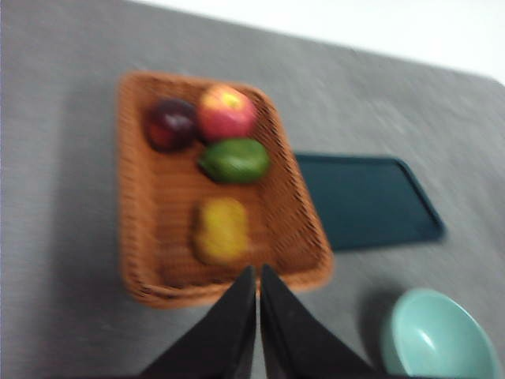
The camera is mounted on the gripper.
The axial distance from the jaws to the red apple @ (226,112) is 31.9 cm.
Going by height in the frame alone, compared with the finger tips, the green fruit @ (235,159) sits higher.
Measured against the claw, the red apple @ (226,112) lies left.
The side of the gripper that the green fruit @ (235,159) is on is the left.
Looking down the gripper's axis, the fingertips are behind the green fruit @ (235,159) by 28.3 cm.
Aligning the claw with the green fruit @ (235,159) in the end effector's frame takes 2.7 cm to the left and 3.8 cm down.
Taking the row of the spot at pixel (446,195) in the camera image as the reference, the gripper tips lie below it.
